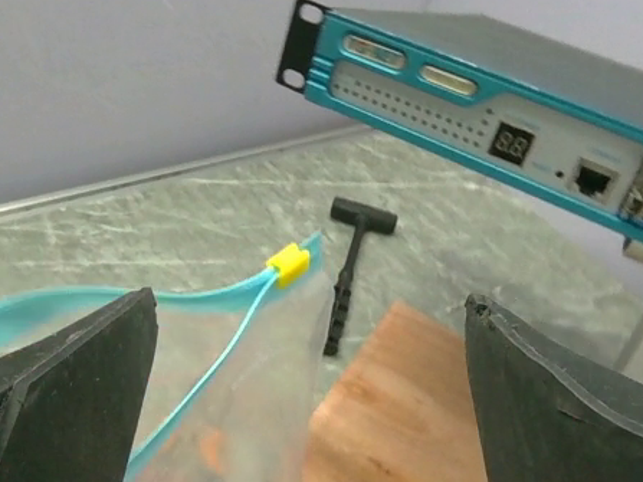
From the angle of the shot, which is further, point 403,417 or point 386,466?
point 403,417

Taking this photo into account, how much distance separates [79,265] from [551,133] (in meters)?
0.454

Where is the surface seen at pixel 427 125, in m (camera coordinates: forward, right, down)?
(0.278, 0.048, -0.051)

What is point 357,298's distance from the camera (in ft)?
1.985

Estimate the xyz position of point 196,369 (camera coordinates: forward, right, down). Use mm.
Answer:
(511, -102, 104)

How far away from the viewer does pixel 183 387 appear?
497mm

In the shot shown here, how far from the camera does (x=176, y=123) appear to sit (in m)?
0.718

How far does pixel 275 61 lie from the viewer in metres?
0.742

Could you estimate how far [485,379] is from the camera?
127 mm

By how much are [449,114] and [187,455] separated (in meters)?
0.321

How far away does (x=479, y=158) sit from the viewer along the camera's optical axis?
10.68 inches

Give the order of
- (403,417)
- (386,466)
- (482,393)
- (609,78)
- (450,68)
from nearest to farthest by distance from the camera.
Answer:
(482,393) → (450,68) → (609,78) → (386,466) → (403,417)

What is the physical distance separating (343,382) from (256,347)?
0.276ft

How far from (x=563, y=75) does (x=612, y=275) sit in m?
0.467

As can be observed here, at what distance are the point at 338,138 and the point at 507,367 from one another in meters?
0.729

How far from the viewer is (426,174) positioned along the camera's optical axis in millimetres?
787

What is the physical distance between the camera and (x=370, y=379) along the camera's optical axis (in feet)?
1.718

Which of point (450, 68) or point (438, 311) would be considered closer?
point (450, 68)

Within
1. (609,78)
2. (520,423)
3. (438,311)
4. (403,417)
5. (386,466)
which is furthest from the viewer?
(438,311)

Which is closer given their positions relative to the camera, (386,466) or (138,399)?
(138,399)

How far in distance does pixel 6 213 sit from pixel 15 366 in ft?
1.885

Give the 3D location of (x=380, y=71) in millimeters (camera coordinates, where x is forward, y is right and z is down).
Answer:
(276, 26, -76)

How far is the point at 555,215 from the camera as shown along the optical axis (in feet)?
2.454
